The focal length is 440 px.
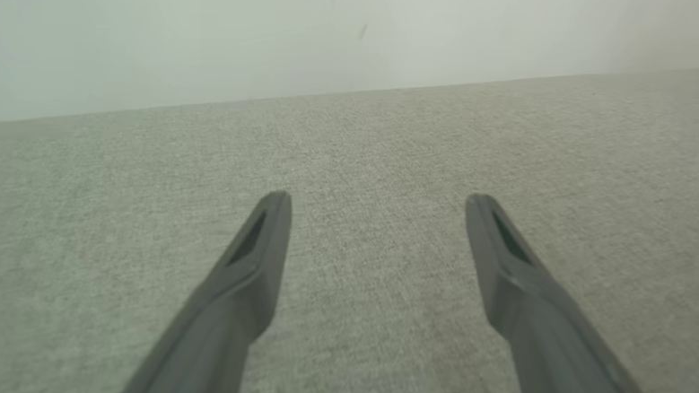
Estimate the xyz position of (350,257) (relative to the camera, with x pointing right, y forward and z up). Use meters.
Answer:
(0.001, 0.143, -0.020)

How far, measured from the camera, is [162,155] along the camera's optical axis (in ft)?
0.654

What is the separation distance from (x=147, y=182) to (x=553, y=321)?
0.522 feet

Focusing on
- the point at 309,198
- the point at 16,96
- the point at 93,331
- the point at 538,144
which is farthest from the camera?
the point at 16,96

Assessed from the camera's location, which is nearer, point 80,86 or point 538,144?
point 538,144

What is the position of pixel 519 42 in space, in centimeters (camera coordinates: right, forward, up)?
(21.3, 52.9, 19.2)

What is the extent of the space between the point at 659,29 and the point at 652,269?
612 millimetres

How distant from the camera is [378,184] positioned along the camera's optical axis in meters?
0.181

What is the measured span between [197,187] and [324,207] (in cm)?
5.3

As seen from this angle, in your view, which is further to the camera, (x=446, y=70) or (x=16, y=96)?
(x=446, y=70)

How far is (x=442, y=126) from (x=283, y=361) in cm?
16.7

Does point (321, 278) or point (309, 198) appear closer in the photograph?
point (321, 278)

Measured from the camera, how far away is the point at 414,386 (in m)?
0.105

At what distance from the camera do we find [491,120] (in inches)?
9.93

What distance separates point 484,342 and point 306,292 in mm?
52

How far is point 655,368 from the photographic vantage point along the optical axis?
11.1cm

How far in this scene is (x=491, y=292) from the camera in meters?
0.085

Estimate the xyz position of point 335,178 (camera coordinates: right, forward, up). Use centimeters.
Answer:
(-0.6, 18.6, 0.8)

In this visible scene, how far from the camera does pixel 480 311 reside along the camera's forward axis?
12.5cm

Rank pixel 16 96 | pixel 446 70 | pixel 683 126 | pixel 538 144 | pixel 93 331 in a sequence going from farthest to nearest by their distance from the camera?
pixel 446 70
pixel 16 96
pixel 683 126
pixel 538 144
pixel 93 331

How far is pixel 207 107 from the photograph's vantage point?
263 millimetres

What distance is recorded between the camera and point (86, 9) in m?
0.380
